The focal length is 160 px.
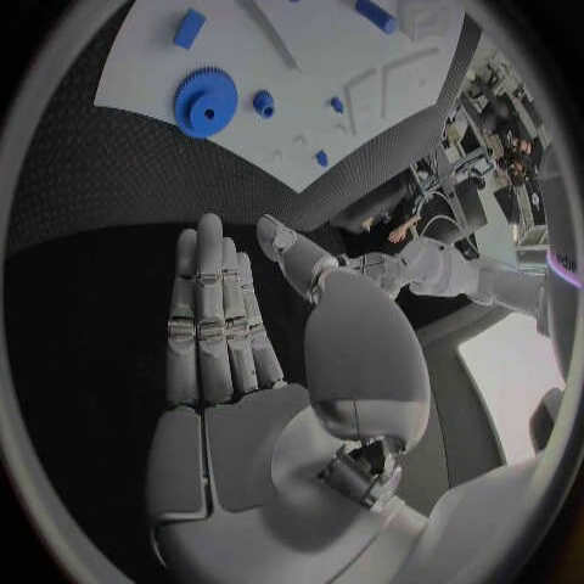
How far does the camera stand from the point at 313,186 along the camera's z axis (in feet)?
1.27

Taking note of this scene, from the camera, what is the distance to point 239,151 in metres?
0.18

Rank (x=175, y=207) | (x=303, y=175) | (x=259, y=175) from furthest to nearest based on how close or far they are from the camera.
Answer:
(x=303, y=175)
(x=259, y=175)
(x=175, y=207)

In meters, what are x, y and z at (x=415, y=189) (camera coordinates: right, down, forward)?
(1.122, -0.721, 1.067)

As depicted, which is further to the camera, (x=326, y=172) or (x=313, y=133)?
(x=326, y=172)

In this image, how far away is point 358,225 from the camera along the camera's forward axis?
5.152 ft

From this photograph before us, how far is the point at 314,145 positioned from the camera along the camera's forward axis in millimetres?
240

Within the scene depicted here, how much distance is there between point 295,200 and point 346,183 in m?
0.18

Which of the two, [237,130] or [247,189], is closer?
[237,130]

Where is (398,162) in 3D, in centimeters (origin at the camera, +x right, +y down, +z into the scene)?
(39.6, -37.0, 43.5)

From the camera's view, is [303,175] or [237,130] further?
[303,175]

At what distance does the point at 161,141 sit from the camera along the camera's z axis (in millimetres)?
112

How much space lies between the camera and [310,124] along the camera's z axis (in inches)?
7.59

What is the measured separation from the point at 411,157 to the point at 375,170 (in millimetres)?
189

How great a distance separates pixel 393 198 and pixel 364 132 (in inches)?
53.15

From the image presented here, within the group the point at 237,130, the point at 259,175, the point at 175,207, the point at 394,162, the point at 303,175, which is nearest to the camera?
the point at 237,130

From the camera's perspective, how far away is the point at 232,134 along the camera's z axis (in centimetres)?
15.6

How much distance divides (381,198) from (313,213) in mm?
1072

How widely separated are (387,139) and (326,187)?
200 mm

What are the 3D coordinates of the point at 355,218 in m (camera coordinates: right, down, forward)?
(0.659, -0.567, 1.439)

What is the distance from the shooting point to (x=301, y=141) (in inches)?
8.65

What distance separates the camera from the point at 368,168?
408 millimetres

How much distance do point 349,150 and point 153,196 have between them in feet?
1.21
